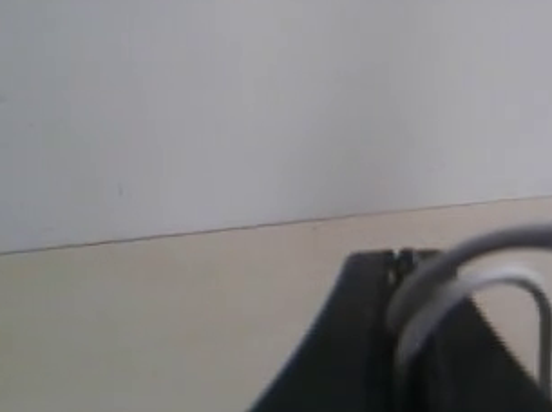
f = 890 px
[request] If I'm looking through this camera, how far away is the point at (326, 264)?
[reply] 68.0 cm
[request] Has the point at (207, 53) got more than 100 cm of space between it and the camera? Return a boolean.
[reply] False
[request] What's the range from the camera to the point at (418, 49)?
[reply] 61.5 cm
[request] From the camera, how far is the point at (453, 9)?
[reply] 59.9 cm
